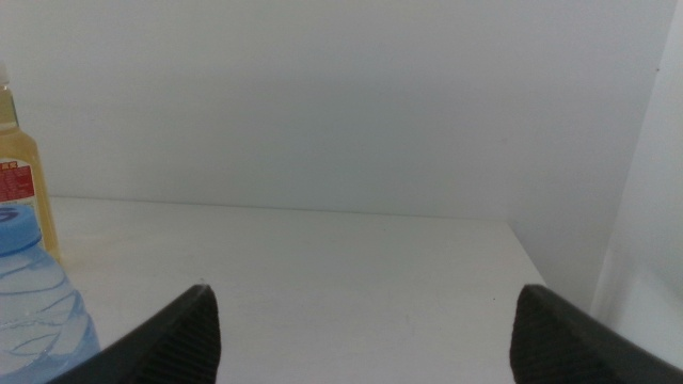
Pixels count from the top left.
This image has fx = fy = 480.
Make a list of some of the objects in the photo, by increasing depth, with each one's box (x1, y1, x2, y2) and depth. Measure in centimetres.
1. clear blue plastic bottle: [0, 205, 99, 384]; 23.3 cm
2. yellow bottle: [0, 62, 60, 261]; 40.6 cm

